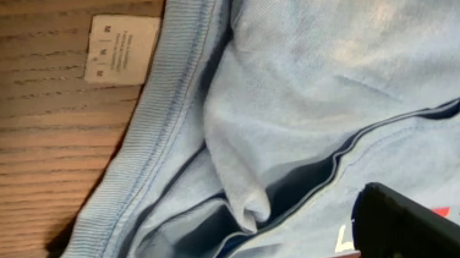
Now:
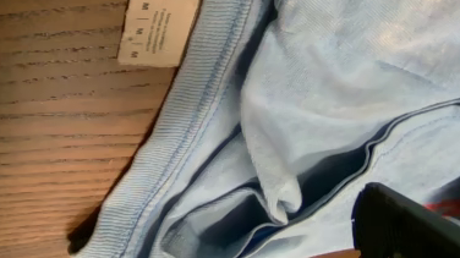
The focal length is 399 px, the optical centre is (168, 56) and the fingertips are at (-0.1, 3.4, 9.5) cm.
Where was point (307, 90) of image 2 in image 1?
[269, 104]
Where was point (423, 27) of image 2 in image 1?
[377, 43]
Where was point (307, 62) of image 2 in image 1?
[266, 78]
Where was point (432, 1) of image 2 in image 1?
[383, 20]
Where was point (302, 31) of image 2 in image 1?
[258, 49]
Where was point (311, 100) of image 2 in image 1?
[273, 114]
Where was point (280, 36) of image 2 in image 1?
[238, 54]
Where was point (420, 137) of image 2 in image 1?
[385, 147]
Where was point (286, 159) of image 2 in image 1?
[255, 170]
